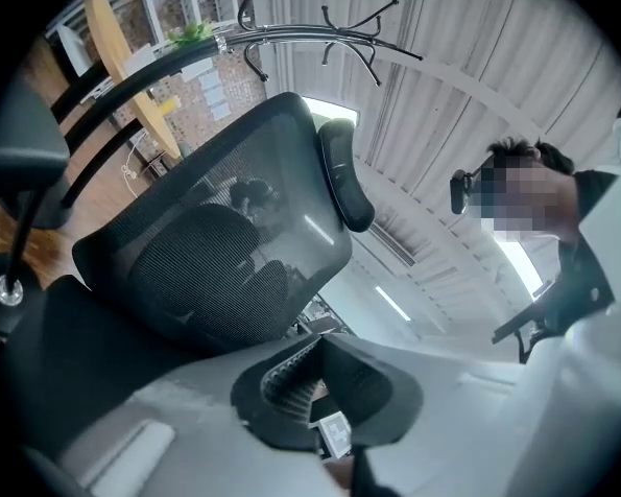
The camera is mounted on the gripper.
Prompt: From the camera's point of view, which is nearer: the spot at pixel 373,180 or the backrest at 219,242?
(a) the spot at pixel 373,180
(b) the backrest at 219,242
Response: (b) the backrest at 219,242

Prompt: How far does the camera sit from the spot at pixel 443,267?
(a) 2.05 meters
(b) 2.88 meters
Response: (a) 2.05 meters

Prompt: If you measured straight from the backrest at 219,242 to the spot at pixel 373,180 with a ruler, what would you get?
(a) 4.20 meters
(b) 7.32 meters
(c) 2.41 meters
Response: (c) 2.41 meters

Prompt: How far would I have to move to get from the spot at pixel 379,200 to the spot at pixel 209,293 in a straight line?
(a) 4.49 meters
(b) 1.66 meters
(c) 2.73 meters
Response: (c) 2.73 meters

Prompt: Which of the spot at pixel 209,293 and the spot at pixel 379,200 is at the front, depth-wise?
(a) the spot at pixel 379,200
(b) the spot at pixel 209,293
Response: (b) the spot at pixel 209,293

Prompt: Say which is more distant from the camera: the spot at pixel 281,296 or the spot at pixel 423,125.
(a) the spot at pixel 423,125
(b) the spot at pixel 281,296
Response: (a) the spot at pixel 423,125

Prompt: The spot at pixel 326,304 is how far from the camera?
(a) 5.75 meters
(b) 3.88 meters
Response: (b) 3.88 meters

